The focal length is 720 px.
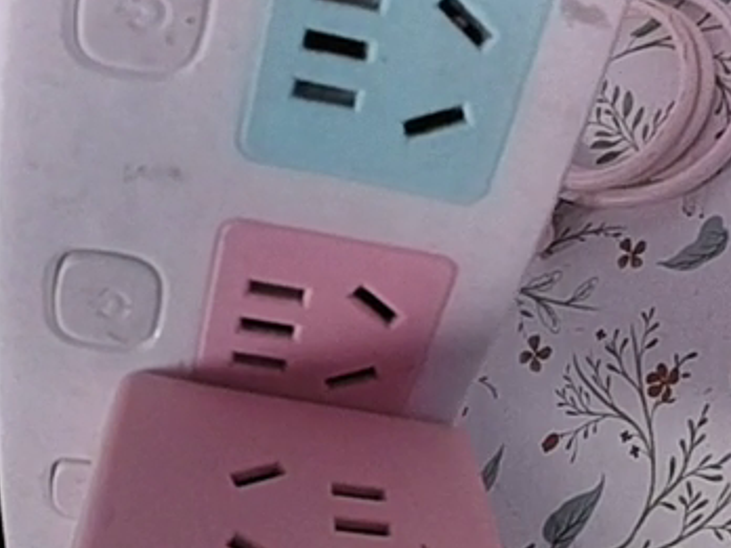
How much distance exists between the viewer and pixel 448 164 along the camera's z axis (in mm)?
89

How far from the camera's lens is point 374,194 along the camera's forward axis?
0.09 metres

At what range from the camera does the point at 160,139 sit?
3.28 inches

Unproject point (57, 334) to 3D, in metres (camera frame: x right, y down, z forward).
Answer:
(-0.044, 0.009, 0.096)

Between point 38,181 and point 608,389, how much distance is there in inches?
8.40

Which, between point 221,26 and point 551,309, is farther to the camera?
point 551,309

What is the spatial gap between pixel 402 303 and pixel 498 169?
0.076 ft

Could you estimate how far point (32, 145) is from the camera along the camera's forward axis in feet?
0.27

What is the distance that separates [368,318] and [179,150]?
0.04m

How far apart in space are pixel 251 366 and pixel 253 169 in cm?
3.1

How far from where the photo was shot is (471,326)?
10.3 cm

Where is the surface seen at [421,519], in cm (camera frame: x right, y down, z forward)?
(0.8, 3.2, 9.1)

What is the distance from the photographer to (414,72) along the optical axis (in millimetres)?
82

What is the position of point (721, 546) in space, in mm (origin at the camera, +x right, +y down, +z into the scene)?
(114, 83, 195)

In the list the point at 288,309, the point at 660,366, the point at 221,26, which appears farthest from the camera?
the point at 660,366

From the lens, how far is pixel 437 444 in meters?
0.11

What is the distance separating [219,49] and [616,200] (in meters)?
0.21

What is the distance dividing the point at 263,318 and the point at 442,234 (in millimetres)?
27

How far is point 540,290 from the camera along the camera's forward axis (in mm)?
282

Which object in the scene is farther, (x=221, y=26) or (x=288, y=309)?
(x=288, y=309)

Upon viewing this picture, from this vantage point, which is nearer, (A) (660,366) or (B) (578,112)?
(B) (578,112)

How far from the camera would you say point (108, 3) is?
0.07 metres

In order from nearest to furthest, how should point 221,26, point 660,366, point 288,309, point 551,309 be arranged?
point 221,26
point 288,309
point 660,366
point 551,309
